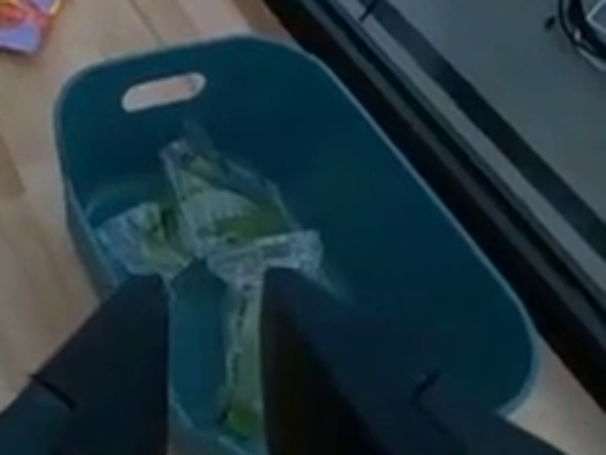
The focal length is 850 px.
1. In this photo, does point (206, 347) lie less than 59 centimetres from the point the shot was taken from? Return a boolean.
true
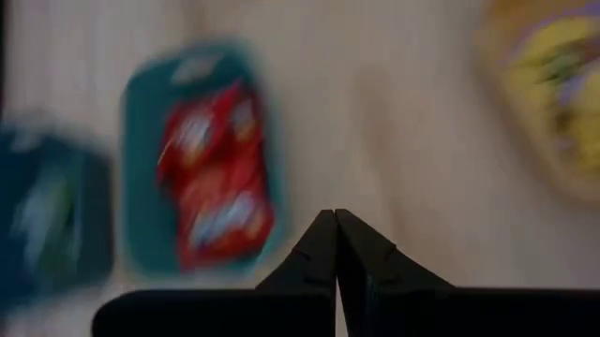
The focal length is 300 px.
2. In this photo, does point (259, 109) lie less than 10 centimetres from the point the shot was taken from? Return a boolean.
false
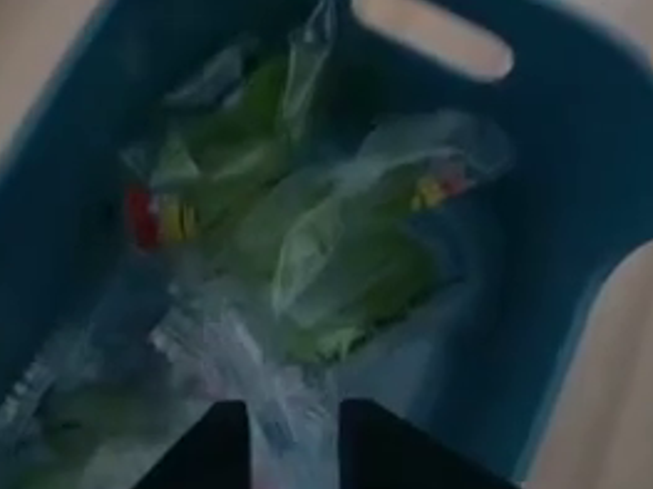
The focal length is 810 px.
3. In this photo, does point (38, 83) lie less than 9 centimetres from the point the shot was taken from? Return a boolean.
false
